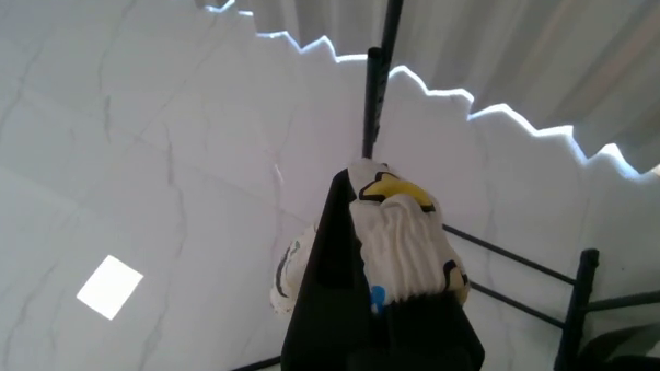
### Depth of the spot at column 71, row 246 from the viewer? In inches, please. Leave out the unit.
46.9

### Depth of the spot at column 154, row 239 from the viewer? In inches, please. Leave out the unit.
47.2

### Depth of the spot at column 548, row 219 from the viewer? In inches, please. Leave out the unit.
46.9

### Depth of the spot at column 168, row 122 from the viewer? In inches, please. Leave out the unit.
54.8

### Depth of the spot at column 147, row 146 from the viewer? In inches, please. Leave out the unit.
53.1

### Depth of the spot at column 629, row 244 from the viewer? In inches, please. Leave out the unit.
45.2

